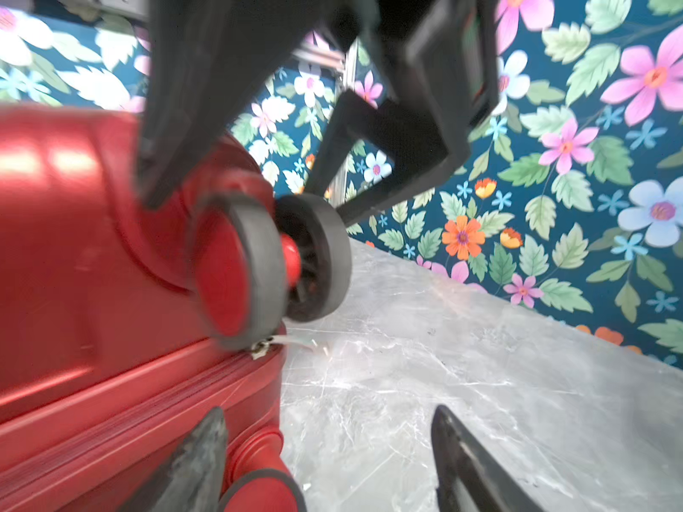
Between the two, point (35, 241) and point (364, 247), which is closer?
point (35, 241)

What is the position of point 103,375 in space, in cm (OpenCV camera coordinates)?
(-10.3, 4.8, 11.8)

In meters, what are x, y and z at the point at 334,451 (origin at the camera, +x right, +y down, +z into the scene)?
(-0.006, 0.161, 0.248)

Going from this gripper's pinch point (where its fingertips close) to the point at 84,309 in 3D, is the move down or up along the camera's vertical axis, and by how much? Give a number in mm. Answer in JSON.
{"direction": "up", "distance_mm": 33}

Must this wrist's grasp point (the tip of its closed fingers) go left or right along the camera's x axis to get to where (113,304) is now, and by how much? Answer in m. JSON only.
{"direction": "left", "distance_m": 0.088}

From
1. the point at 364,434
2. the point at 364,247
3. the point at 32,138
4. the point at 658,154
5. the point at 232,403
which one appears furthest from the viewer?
the point at 364,247

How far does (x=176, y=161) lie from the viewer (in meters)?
0.08

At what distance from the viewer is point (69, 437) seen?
0.11m

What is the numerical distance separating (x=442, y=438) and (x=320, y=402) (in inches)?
9.22

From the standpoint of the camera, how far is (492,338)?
42.1cm

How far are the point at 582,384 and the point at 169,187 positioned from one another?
46.4 cm

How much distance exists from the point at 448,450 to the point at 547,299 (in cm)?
56.6

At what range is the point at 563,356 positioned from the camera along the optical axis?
395 millimetres

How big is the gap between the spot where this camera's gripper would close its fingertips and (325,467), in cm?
18.1

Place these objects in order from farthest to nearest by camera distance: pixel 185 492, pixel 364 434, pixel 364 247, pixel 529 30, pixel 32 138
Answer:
1. pixel 364 247
2. pixel 529 30
3. pixel 364 434
4. pixel 32 138
5. pixel 185 492

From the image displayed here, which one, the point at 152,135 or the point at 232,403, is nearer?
the point at 152,135

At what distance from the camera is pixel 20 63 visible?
1.180 ft

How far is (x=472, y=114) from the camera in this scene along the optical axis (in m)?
0.11

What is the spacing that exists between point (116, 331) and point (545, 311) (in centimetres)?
63.3

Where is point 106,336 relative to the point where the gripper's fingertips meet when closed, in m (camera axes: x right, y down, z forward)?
(-0.093, -0.020, 0.021)

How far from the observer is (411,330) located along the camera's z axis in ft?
1.39

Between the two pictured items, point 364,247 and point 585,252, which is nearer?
point 585,252

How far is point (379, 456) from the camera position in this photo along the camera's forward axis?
0.25m

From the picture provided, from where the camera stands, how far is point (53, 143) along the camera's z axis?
0.09 metres

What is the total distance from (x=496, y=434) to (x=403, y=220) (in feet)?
1.62

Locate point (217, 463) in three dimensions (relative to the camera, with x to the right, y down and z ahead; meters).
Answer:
(-0.037, 0.057, 0.082)

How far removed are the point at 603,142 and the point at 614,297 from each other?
0.737ft
